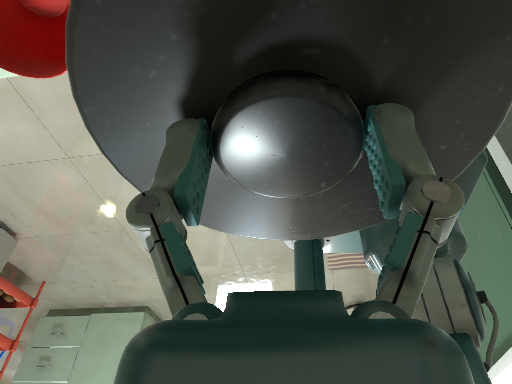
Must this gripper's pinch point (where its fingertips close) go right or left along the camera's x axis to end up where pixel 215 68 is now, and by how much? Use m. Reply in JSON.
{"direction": "left", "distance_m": 0.022}

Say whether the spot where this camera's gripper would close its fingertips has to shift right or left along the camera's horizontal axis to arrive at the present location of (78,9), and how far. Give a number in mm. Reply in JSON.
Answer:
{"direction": "left", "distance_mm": 58}

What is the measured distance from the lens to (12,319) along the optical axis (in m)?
3.389

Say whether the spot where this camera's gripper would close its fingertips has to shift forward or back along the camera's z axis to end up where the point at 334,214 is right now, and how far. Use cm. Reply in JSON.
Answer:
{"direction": "forward", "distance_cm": 4.3}

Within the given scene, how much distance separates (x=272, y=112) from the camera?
0.106 meters

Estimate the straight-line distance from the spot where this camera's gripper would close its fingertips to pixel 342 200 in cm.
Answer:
4.8

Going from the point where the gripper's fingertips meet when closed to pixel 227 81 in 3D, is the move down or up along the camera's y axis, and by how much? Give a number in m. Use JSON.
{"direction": "up", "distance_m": 0.018}

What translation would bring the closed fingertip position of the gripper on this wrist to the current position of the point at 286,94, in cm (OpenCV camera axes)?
(-0.1, -1.1, -1.7)

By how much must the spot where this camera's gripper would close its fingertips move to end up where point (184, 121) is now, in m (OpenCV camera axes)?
(-0.033, -0.007, 0.000)

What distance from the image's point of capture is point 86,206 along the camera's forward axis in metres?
2.028

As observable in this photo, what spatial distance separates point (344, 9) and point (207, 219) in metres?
0.106

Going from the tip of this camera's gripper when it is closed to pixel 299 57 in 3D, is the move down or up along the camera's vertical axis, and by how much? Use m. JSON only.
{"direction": "up", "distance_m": 0.023}

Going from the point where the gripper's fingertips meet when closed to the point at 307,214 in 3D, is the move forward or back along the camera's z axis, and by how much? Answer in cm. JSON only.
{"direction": "forward", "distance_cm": 4.4}

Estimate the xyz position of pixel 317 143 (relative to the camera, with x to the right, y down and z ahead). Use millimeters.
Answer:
(19, -15, 113)

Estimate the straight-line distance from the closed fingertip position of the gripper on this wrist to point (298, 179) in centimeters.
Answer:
1.5

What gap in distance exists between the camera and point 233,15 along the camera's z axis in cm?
9.8

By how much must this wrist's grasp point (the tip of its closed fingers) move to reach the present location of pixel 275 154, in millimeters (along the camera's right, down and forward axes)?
(-3, 4, -1)

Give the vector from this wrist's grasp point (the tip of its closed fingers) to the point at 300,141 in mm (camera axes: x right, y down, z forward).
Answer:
(4, 0, -6)

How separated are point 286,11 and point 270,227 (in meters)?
0.099

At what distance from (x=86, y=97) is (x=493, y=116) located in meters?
0.134
